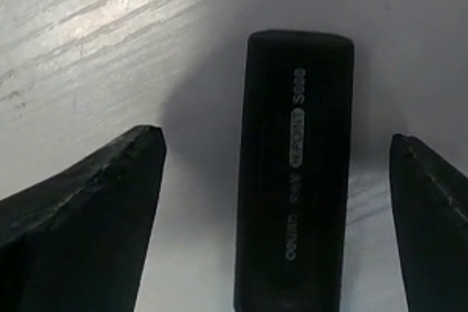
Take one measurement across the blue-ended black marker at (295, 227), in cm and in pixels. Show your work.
Actual span ≈ 2.5 cm
Opposite edges: (239, 224), (344, 230)
Span in the image = √((344 - 239)² + (230 - 224)²) = 105 px
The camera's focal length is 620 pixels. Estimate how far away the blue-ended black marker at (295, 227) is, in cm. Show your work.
Depth = focal length · actual span / span in the image = 620 · 2.5 / 105 = 14.8 cm
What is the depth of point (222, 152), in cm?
15.6
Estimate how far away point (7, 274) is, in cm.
7.2
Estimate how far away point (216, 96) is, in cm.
15.1
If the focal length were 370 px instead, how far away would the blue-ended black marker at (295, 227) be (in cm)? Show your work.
Depth = focal length · actual span / span in the image = 370 · 2.5 / 105 = 8.8 cm
